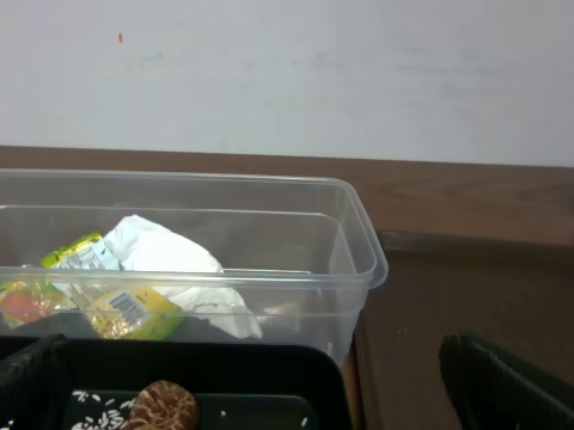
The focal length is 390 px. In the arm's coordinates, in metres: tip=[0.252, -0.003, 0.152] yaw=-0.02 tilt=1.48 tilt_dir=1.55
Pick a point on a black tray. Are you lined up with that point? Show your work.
Black tray: at (261, 386)
Spot straight below the gripper: below the image
Gap right in the image ≈ 0.010 m
Gap up in the image ≈ 0.100 m
Image right, in the arm's axes = (cos(yaw), sin(yaw)) = (cos(-0.02), sin(-0.02)) = (1.000, -0.020)
Image up, in the arm's axes = (-sin(yaw), cos(yaw)) = (0.020, 1.000)
Move = gap right × image right + gap up × image up = 0.010 × (1.000, -0.020) + 0.100 × (0.020, 1.000) = (0.012, 0.100) m
Target = tip + move = (0.252, -0.003) + (0.012, 0.100) = (0.264, 0.097) m
Distance to move = √(0.012² + 0.100²) = 0.101 m
Lined up (within 0.02 m)? 0.101 ≥ 0.02, so no
